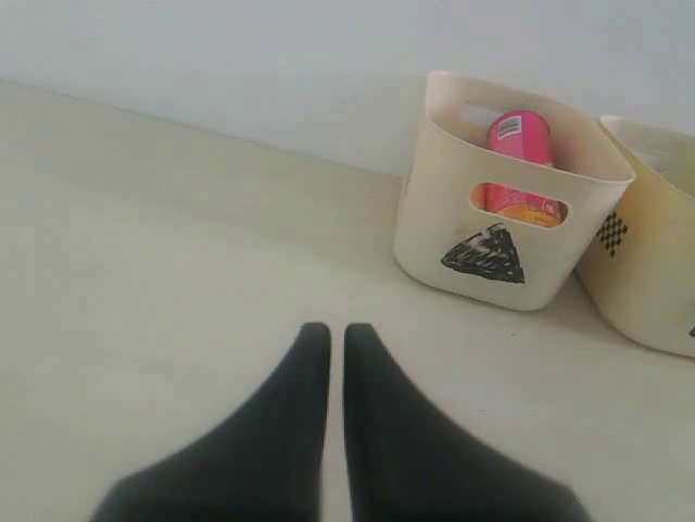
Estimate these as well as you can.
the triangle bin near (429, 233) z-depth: 18.2 inches
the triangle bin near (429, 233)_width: 6.5 inches
